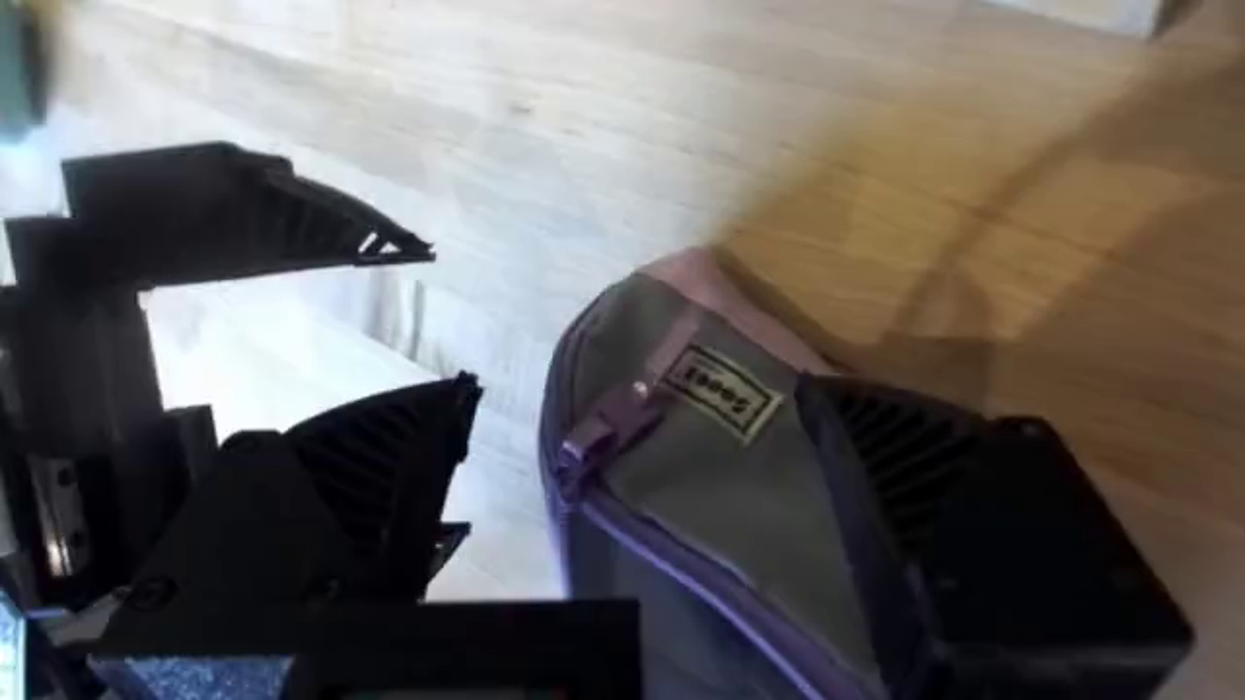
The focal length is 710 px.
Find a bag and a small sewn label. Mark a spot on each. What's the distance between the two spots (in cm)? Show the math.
Bag: at (784, 502), depth ≈ 20.6 cm
Small sewn label: at (711, 382), depth ≈ 22.7 cm
Gap across the image ≈ 3.9 cm
Depth gap = 22.7 - 20.6 = 2.1 cm
Distance = √(gap across the image² + depth gap²) = √(3.9² + 2.1²) = 4.4 cm
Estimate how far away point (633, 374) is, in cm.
22.9
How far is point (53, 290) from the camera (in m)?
0.207
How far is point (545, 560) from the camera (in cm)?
35.5
